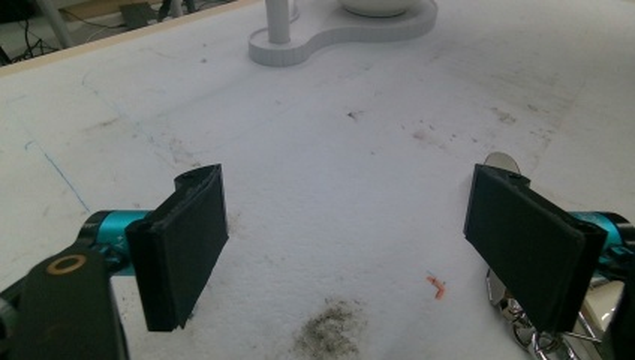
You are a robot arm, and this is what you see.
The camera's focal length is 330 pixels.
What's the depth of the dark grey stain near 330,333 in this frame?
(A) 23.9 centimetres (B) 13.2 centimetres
B
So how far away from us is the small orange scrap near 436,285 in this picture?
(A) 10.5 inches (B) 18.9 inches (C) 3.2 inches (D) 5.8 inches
D
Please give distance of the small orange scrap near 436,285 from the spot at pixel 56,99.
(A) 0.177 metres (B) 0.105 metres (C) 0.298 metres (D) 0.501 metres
C
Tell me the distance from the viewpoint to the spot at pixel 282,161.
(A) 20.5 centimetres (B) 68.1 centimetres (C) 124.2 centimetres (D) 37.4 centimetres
A
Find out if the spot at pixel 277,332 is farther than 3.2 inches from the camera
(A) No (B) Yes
B
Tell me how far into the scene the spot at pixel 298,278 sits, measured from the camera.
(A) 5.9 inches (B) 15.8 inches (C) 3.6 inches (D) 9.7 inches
A
